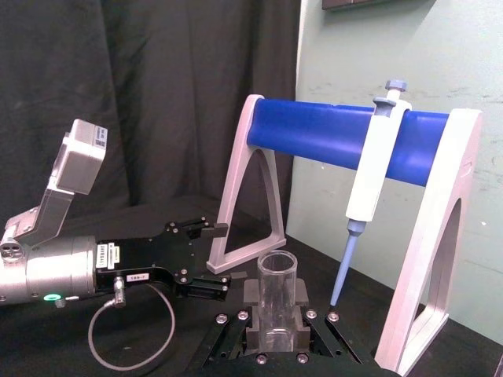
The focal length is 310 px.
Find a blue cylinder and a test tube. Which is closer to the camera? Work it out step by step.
Blue cylinder: pixel (322, 133), depth: about 37.2 cm
Test tube: pixel (278, 263), depth: about 14.1 cm
Compare the depths: 14.1 < 37.2
Closer to the camera: test tube
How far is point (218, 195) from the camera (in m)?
0.900
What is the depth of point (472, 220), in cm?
65.0
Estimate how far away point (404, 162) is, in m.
0.302
